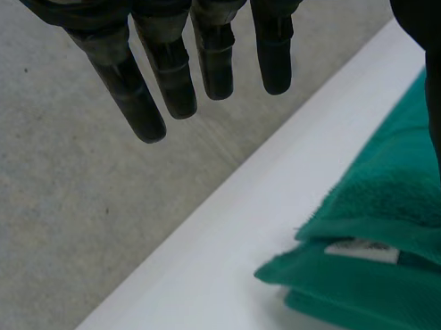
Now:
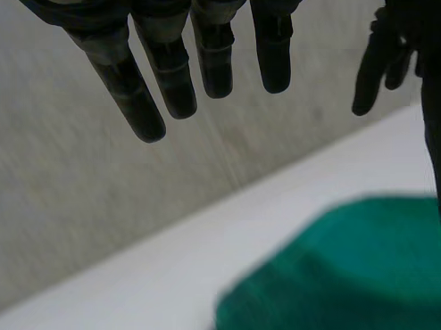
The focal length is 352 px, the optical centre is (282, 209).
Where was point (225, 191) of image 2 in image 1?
[222, 172]
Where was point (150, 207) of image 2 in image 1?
[151, 212]
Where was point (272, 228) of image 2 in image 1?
[286, 185]
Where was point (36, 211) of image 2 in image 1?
[34, 252]
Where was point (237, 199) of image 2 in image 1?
[237, 175]
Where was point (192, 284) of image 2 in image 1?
[220, 270]
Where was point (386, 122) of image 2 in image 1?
[365, 50]
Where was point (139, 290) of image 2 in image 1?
[167, 295]
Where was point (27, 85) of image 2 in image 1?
out of view
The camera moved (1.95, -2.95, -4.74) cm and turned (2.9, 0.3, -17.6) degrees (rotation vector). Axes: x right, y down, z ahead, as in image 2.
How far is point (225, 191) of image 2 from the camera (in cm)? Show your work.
In image 1: (222, 172)
Lens distortion: small
With the camera's turn undone = (222, 172) rotated by (-2.9, -0.3, 17.6) degrees = (232, 173)
Shift in y = 173 - 191 = -18 px
Pixels from centre = 173 - 209 = -36 px
Depth = (focal length * move down - pixels from centre * move ahead) / shift = (352 * (-2.95) - (-36) * (-4.74)) / (-18) = (-1038.4 - 170.64) / (-18) = -1209.04 / (-18) = 67.2 cm
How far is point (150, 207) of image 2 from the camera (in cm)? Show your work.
In image 1: (151, 212)
Lens distortion: small
With the camera's turn undone = (151, 212) rotated by (-2.9, -0.3, 17.6) degrees = (152, 189)
Shift in y = 189 - 207 = -18 px
Pixels from centre = 189 - 209 = -20 px
Depth = (focal length * move down - pixels from centre * move ahead) / shift = (352 * (-2.95) - (-20) * (-4.74)) / (-18) = (-1038.4 - 94.8) / (-18) = -1133.2 / (-18) = 63.0 cm
